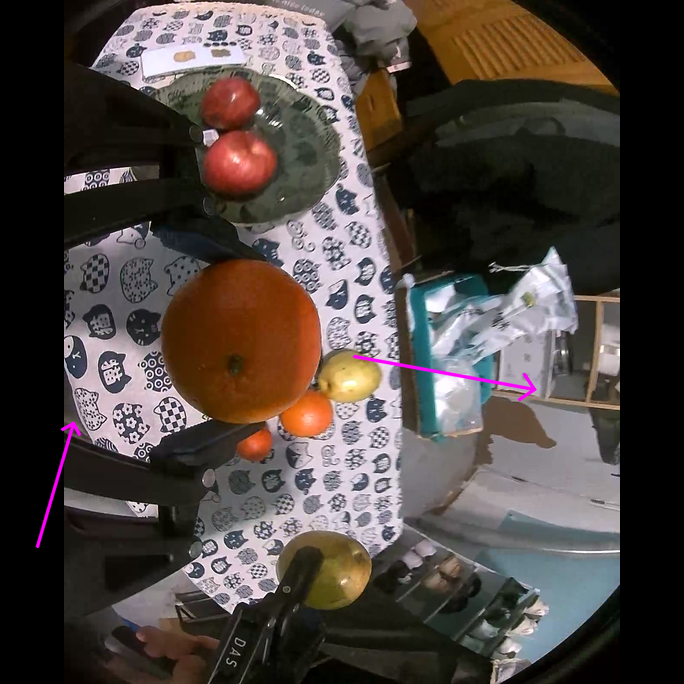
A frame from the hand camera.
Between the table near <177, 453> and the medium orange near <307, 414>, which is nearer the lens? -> table
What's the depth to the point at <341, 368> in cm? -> 29.6
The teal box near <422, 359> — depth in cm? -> 50.8
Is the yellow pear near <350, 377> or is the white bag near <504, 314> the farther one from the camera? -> white bag
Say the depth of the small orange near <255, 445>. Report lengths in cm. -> 25.5
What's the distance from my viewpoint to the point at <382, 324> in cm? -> 36.7
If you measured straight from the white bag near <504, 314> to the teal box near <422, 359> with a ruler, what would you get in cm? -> 19.0
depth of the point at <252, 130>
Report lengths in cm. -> 24.2
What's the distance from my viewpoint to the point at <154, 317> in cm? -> 19.3
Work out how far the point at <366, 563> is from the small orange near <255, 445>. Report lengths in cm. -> 16.9
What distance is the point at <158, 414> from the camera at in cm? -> 21.4
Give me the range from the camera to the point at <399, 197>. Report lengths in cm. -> 73.9
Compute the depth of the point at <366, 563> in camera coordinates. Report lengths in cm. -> 13.3
